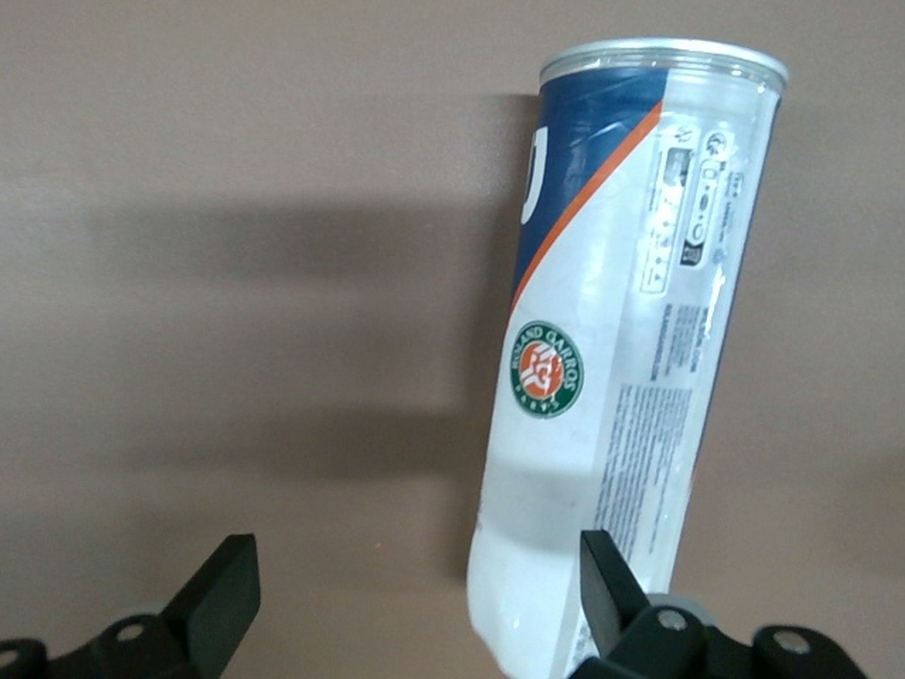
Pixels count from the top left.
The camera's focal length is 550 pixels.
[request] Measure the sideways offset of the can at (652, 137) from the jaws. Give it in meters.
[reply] right by 0.062
